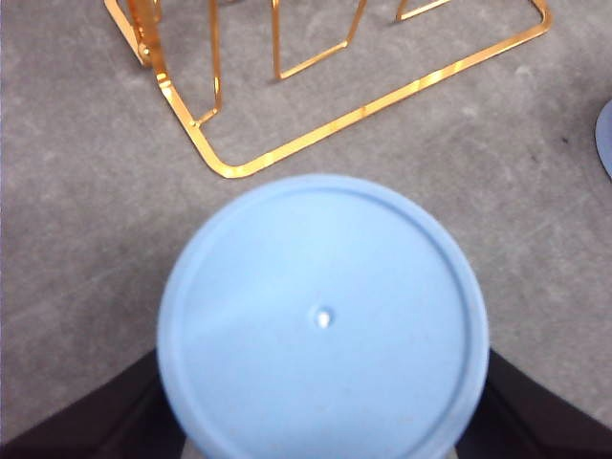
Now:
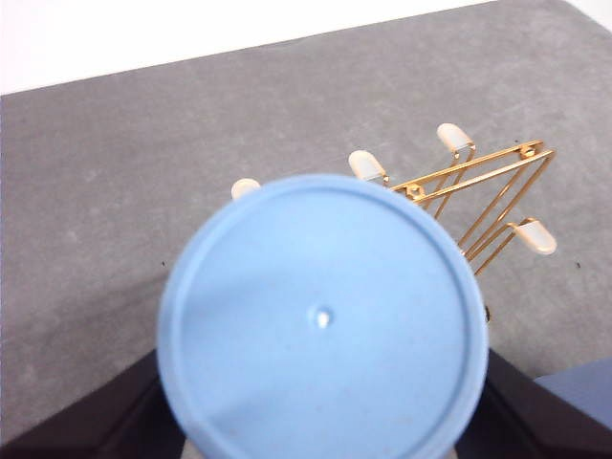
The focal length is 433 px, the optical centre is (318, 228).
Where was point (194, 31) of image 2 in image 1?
out of view
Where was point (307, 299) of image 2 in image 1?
moved
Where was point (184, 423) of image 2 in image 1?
on the gripper
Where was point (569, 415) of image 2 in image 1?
on the gripper
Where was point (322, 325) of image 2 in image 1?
moved
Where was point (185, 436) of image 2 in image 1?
on the gripper
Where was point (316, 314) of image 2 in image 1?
moved
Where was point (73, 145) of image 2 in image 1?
out of view
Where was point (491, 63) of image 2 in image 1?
out of view
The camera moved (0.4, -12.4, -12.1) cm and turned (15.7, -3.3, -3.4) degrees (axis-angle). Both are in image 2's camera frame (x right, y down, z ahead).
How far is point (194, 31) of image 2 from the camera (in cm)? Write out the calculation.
In image 1: out of view, so can't triangulate
Estimated depth ≈ 55.3 cm
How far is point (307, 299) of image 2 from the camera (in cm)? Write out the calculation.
In image 1: it moved, so can't triangulate
Estimated depth ≈ 7.9 cm
